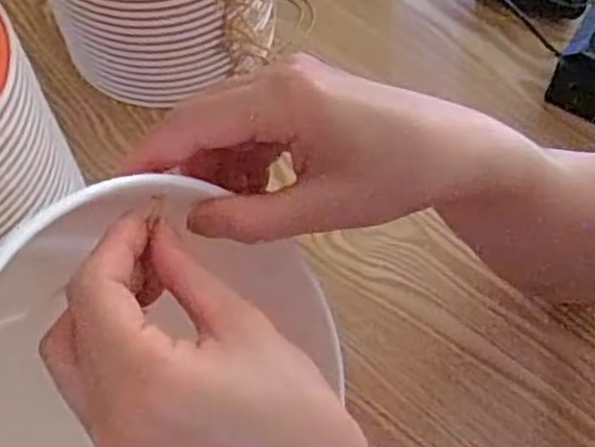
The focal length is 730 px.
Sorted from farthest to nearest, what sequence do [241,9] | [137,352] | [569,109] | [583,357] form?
[569,109], [241,9], [583,357], [137,352]

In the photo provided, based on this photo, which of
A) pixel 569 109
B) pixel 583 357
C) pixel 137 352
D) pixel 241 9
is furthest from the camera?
pixel 569 109

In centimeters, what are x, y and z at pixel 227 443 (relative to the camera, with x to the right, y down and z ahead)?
(-2.1, 6.6, 22.1)

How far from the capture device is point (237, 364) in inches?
9.18

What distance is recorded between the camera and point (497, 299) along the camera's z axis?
1.619 ft

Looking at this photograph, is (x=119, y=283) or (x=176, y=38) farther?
(x=176, y=38)

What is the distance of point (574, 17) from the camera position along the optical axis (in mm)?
609

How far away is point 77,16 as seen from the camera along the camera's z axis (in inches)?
20.84

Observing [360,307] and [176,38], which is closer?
[360,307]

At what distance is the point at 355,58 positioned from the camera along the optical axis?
1.988ft

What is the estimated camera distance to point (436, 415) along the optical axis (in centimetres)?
45.3

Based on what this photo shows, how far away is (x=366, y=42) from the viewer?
2.019ft

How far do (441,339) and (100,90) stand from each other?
315 millimetres

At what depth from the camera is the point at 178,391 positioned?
21.9cm

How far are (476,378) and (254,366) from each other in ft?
0.885

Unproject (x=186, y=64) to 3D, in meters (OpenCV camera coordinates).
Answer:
(-0.082, -0.118, 0.557)

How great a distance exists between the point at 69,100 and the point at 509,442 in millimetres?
406

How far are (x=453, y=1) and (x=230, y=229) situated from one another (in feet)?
1.440

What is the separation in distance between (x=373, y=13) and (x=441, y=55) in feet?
0.240

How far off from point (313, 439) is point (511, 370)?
268 millimetres

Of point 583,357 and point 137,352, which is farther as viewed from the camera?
point 583,357

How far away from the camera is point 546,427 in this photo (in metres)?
0.451

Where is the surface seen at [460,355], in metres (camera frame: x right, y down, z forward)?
(0.107, 0.087, 0.474)
